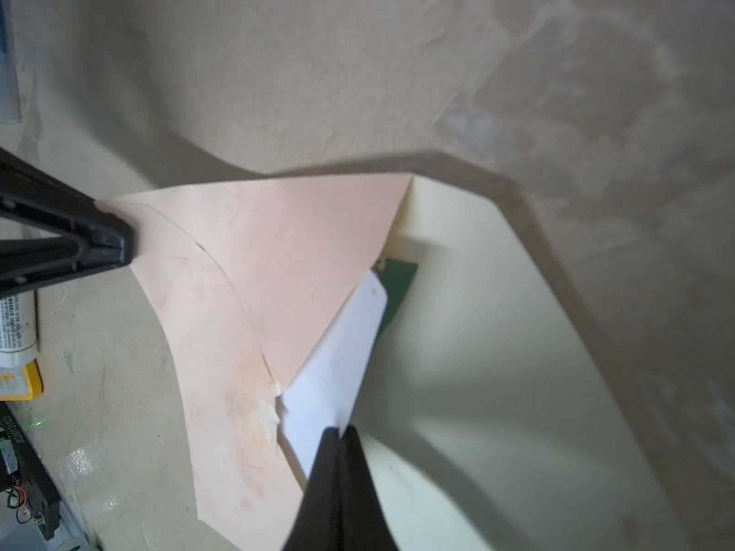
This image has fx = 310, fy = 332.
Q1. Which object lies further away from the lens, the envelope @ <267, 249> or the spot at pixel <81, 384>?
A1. spot at pixel <81, 384>

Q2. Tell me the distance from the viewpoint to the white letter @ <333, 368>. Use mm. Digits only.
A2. 96

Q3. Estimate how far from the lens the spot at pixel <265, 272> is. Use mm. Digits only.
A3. 100

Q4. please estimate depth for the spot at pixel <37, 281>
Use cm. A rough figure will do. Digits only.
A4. 10

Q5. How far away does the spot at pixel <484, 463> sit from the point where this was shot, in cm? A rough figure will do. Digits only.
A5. 9

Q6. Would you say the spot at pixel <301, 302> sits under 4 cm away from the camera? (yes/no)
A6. No.

